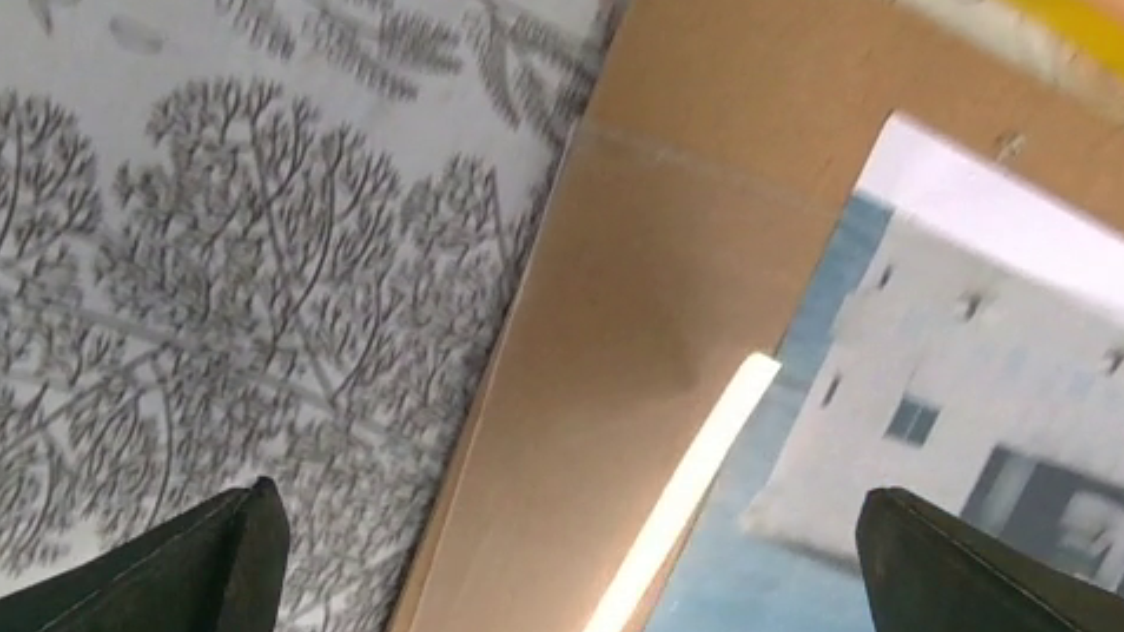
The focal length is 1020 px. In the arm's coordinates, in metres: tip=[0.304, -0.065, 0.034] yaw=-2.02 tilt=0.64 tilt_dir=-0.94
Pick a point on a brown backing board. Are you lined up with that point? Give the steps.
Brown backing board: pixel (764, 71)
Going straight down, the gripper lands at: (525, 442)
Offset right in the picture: about 0.040 m
Offset up in the picture: about 0.059 m
Picture right, in the arm's axes = (cos(yaw), sin(yaw)) = (cos(-2.02), sin(-2.02)) = (-0.434, -0.901)
Picture up, in the arm's axes = (-sin(yaw), cos(yaw)) = (0.901, -0.434)
Move = offset right * picture right + offset up * picture up = 0.040 * (-0.434, -0.901) + 0.059 * (0.901, -0.434) = (0.036, -0.062) m
Goal = tip + move = (0.304, -0.065) + (0.036, -0.062) = (0.340, -0.127) m
Length of the move = sqrt(0.036^2 + (-0.062)^2) = 0.072 m
Lined up (within 0.02 m)? 0.072 >= 0.02, so no
